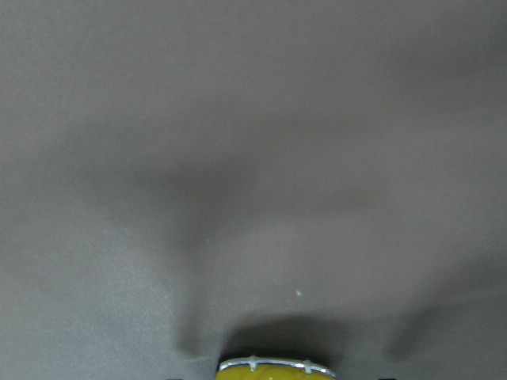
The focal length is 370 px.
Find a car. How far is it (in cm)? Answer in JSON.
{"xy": [273, 369], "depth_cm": 13.5}
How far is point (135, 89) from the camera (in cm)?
8.9
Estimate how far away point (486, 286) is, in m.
0.13
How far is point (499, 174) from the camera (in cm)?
10.3
